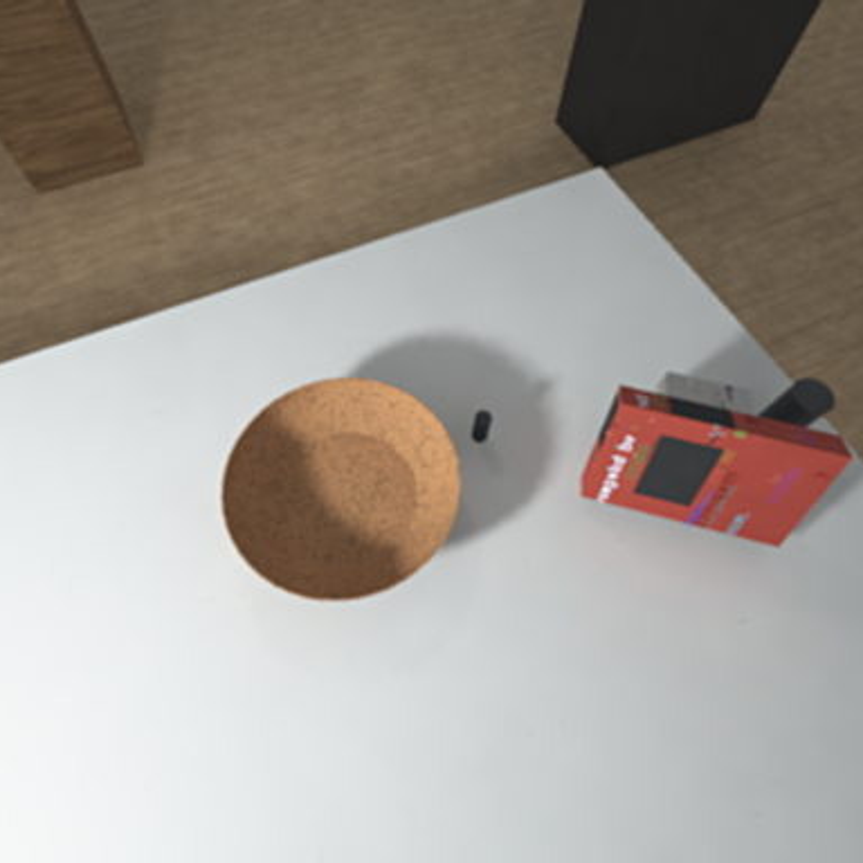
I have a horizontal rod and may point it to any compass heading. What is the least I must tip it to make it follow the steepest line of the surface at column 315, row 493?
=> 0 deg
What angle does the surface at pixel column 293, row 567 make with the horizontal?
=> 40 deg
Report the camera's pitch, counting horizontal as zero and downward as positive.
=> 63 deg
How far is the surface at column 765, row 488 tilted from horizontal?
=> 66 deg
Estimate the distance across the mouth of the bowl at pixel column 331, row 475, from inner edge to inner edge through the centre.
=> 168mm
